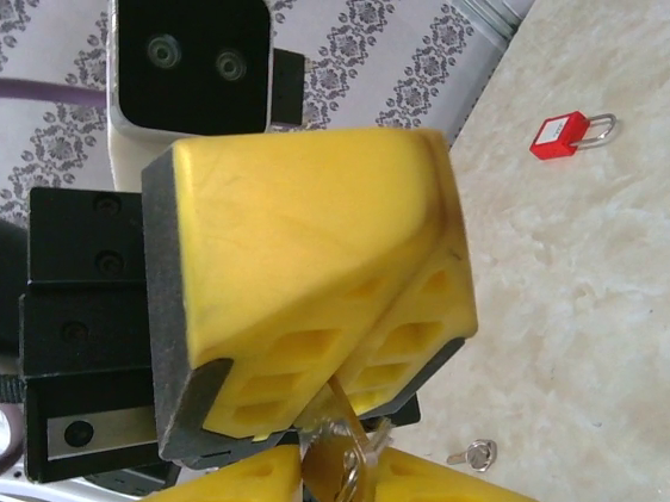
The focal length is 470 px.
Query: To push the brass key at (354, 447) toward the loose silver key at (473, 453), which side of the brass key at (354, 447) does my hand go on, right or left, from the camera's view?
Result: left
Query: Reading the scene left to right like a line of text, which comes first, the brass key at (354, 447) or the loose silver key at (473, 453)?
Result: the brass key
